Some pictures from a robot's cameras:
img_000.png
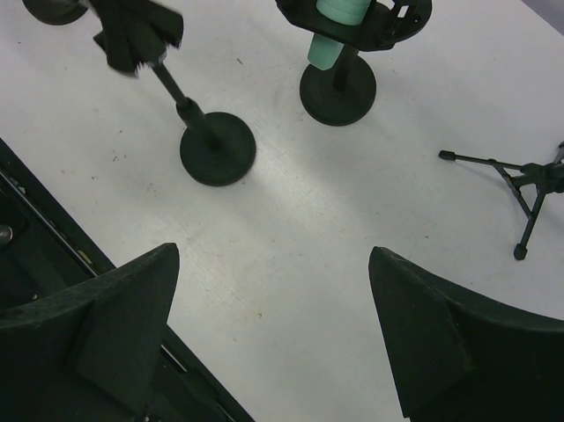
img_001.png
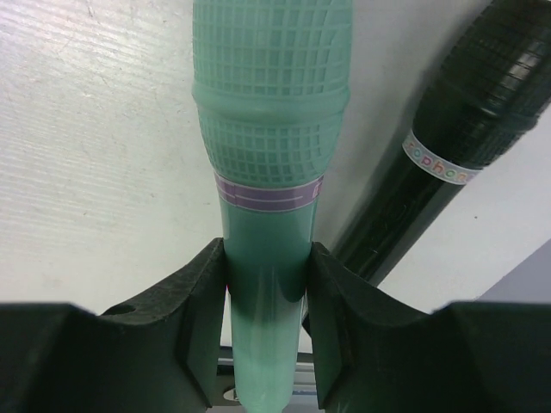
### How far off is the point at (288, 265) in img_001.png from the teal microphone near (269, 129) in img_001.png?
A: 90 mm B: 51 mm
B: 51 mm

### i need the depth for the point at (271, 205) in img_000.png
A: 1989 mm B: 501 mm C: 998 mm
B: 501 mm

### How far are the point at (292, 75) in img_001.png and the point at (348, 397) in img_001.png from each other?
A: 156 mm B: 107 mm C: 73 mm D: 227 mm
C: 73 mm

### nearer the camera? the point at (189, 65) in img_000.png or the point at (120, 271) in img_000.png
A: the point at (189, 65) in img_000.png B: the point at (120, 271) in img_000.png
B: the point at (120, 271) in img_000.png

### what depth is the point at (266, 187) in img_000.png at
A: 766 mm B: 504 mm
B: 504 mm

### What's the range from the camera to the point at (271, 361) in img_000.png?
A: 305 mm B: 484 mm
B: 484 mm

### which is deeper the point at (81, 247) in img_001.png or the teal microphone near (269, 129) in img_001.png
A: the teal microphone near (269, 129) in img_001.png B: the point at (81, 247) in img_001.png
B: the point at (81, 247) in img_001.png

